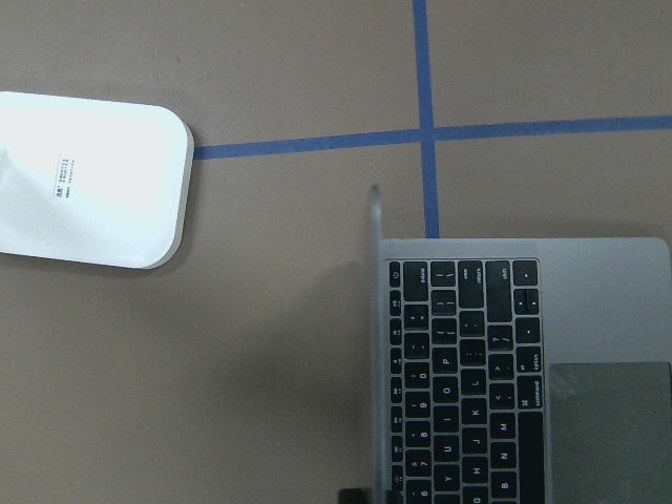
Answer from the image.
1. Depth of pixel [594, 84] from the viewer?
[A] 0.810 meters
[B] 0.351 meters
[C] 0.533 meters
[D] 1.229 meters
B
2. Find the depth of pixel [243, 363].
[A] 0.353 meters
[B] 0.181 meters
A
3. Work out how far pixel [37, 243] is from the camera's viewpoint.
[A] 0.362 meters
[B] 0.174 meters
A
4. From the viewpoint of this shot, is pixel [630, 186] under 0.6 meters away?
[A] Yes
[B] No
A
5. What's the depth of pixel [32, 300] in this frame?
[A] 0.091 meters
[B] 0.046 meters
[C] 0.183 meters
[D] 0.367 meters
D
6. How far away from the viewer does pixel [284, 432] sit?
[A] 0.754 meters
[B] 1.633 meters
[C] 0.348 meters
C
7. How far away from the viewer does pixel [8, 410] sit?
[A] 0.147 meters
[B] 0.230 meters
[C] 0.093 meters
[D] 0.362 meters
D
